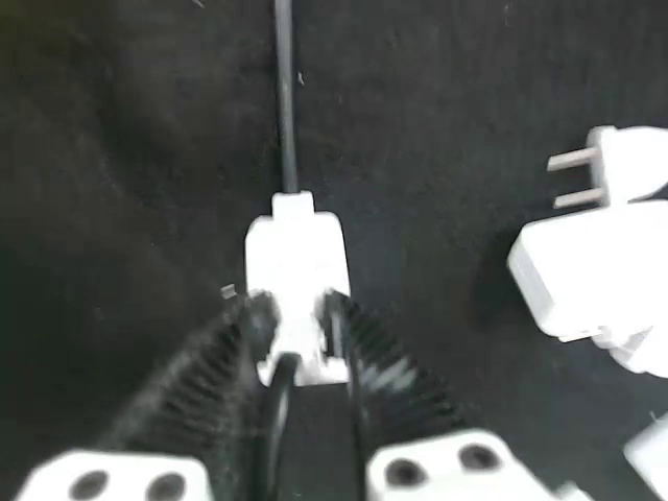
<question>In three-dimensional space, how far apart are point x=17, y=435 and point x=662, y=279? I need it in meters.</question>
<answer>0.196 meters.</answer>
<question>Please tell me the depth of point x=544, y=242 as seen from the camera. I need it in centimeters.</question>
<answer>12.4 centimeters.</answer>
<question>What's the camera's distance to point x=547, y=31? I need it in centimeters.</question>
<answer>11.6 centimeters.</answer>
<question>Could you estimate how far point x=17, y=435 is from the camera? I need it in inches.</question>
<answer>6.1 inches.</answer>
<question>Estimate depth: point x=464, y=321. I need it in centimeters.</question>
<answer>14.6 centimeters.</answer>
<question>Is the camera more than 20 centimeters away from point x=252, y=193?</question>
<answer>No.</answer>
